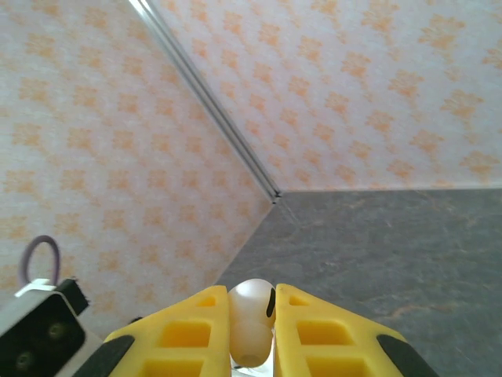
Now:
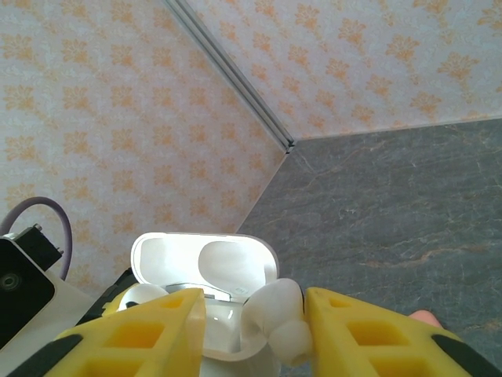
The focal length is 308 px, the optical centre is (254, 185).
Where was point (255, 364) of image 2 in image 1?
moved
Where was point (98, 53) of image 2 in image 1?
[106, 99]
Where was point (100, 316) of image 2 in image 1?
moved
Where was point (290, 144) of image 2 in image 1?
[277, 195]
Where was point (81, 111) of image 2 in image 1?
[83, 151]
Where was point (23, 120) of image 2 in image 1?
[27, 155]
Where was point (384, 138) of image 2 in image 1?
[363, 197]
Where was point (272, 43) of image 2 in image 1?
[266, 104]
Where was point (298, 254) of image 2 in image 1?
hidden
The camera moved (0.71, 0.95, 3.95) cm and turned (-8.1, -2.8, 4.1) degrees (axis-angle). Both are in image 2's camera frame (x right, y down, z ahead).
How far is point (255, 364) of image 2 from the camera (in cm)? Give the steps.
In image 1: it moved, so can't triangulate
Estimated depth ≈ 8.7 cm
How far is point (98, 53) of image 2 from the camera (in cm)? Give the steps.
In image 1: (106, 99)
Lens distortion: small
Corrected for the turn = (106, 99) rotated by (8.1, 2.8, -4.1) degrees = (110, 63)
Disparity in x = 110 - 98 = 12 px
Pixels from centre = 110 - 254 = -144 px
Depth = (focal length × move right - pixels from centre × move ahead) / disparity = (308 × 0.71 - (-144) × 3.95) / 12 = (218.68 - (-568.8)) / 12 = 787.48 / 12 = 65.6 cm
